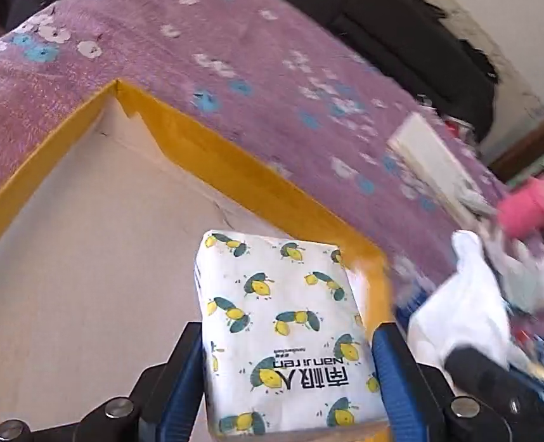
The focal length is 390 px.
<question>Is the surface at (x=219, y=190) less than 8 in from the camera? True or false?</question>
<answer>False.</answer>
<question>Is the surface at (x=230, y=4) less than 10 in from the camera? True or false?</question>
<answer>False.</answer>
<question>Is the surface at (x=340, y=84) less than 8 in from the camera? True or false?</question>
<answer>False.</answer>
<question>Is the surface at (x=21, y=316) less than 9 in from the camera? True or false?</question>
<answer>True.</answer>
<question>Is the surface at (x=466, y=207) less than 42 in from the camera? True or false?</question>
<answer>True.</answer>
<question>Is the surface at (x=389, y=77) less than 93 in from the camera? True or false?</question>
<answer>True.</answer>
